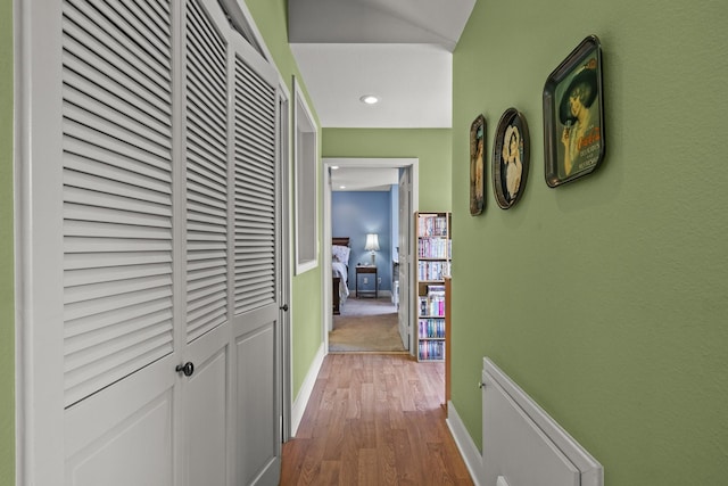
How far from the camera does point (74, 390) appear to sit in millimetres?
715

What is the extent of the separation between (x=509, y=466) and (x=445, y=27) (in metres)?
2.30

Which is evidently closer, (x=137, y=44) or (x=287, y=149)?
(x=137, y=44)

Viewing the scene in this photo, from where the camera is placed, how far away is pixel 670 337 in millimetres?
764

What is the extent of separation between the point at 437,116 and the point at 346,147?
1020 mm

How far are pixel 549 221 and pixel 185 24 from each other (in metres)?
1.20

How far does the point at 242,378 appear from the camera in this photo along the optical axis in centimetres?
164

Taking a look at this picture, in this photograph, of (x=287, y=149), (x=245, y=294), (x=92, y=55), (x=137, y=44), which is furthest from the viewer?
(x=287, y=149)

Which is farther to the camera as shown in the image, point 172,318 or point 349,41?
point 349,41

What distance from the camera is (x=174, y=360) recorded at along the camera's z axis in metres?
1.07

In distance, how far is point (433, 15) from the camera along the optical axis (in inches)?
94.9

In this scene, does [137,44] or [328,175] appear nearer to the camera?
[137,44]

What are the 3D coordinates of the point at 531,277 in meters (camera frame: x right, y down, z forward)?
(0.57, 0.12, 1.40)

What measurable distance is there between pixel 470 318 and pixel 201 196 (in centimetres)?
155

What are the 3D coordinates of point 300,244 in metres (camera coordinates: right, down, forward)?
(-0.57, 0.01, 3.69)

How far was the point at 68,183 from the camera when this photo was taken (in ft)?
2.28

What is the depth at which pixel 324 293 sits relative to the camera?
434cm

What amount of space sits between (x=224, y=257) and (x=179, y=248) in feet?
1.21

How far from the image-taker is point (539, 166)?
4.49 feet

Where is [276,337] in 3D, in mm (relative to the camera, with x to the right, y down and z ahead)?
(-441, 479, 2078)

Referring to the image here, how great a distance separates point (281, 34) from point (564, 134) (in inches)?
70.5

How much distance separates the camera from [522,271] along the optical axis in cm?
148

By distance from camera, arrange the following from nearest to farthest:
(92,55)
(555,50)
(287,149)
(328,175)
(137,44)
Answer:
(92,55) → (137,44) → (555,50) → (287,149) → (328,175)
